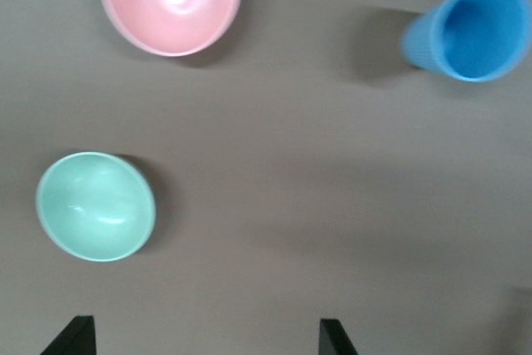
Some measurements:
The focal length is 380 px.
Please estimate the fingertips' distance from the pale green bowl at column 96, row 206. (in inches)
~14.6 inches
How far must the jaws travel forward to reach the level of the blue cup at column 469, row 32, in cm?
~25.2 centimeters
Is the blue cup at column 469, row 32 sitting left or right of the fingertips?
right
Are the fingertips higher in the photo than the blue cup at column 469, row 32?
no
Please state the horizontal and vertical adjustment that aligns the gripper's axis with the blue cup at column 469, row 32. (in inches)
right 10.1 inches and up 7.7 inches
